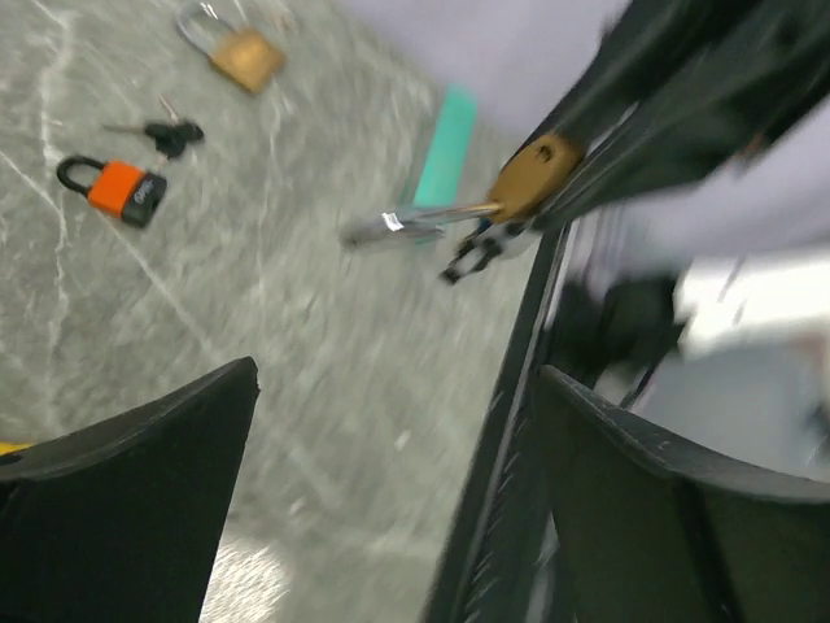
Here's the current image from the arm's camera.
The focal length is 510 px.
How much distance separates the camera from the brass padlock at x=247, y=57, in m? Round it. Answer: 0.50 m, roughly.
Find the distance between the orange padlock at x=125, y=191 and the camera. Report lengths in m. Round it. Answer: Roughly 0.39 m.
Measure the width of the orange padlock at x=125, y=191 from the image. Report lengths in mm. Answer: Approximately 42 mm.
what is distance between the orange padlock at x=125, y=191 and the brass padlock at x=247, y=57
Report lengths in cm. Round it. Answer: 20 cm or so.
